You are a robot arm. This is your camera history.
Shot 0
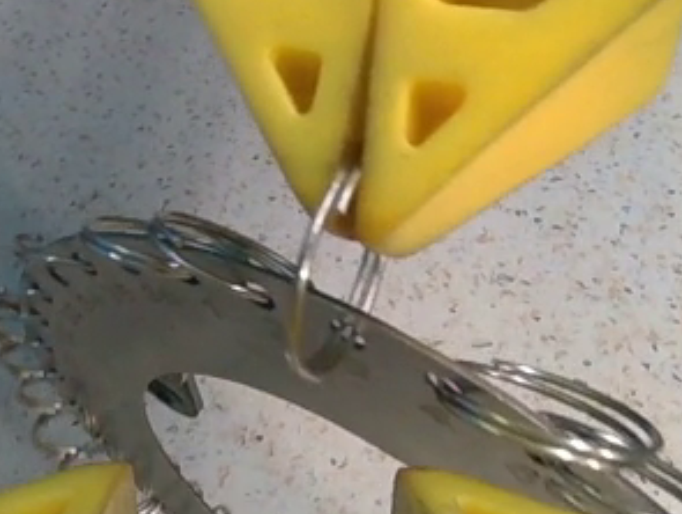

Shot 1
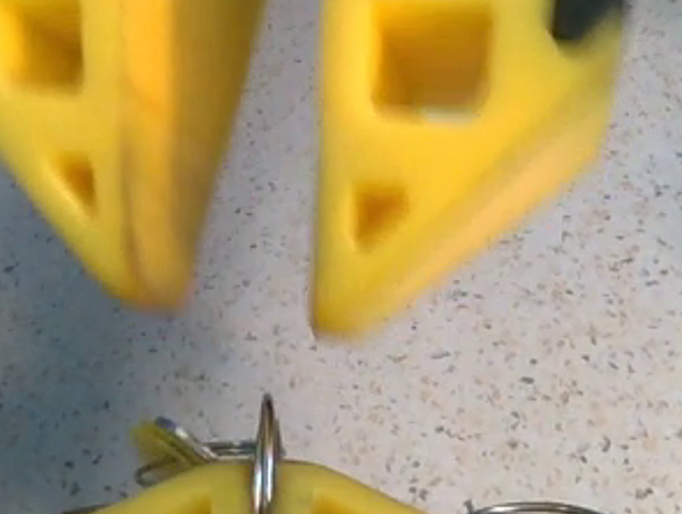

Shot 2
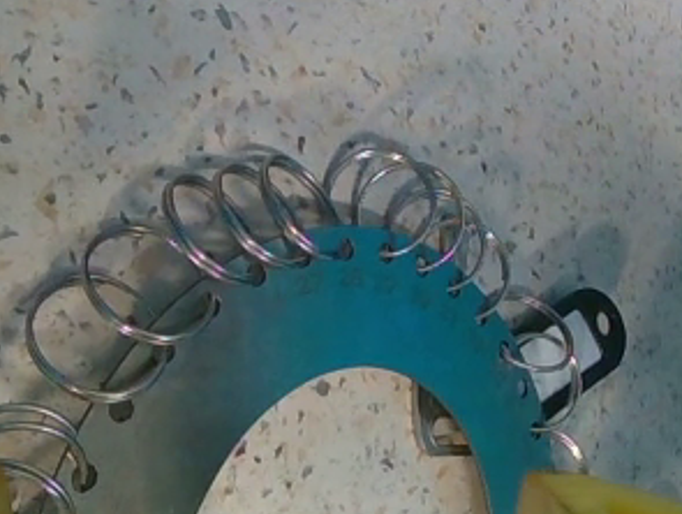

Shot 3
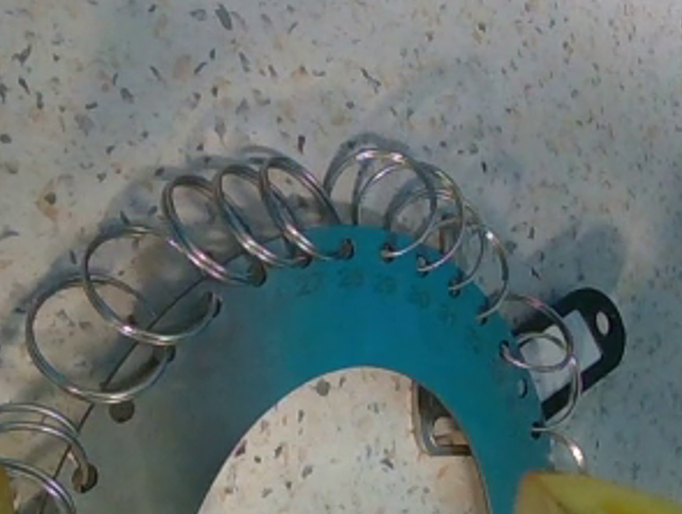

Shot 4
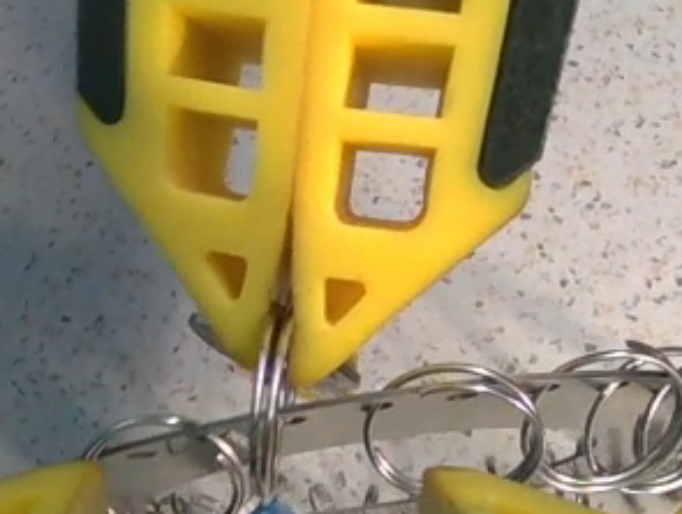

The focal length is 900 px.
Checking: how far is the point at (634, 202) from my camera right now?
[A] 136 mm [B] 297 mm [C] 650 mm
[B] 297 mm
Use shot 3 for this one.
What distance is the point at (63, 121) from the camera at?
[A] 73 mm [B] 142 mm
[B] 142 mm
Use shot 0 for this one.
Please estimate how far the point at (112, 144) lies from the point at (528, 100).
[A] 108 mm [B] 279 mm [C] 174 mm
[B] 279 mm
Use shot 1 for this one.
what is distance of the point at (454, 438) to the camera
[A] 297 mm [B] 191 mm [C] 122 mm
[A] 297 mm
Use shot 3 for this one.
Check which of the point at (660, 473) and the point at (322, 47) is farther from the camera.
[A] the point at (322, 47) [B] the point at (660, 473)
[B] the point at (660, 473)
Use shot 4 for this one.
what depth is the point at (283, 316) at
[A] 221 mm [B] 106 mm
[B] 106 mm
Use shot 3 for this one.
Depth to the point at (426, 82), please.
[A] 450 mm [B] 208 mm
[B] 208 mm
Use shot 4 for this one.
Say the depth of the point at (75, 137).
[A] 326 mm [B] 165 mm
[A] 326 mm
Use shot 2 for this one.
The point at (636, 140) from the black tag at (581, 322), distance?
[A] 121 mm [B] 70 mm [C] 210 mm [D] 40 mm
[B] 70 mm
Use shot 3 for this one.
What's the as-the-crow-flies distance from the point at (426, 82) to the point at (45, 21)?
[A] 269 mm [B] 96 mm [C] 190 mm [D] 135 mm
[B] 96 mm
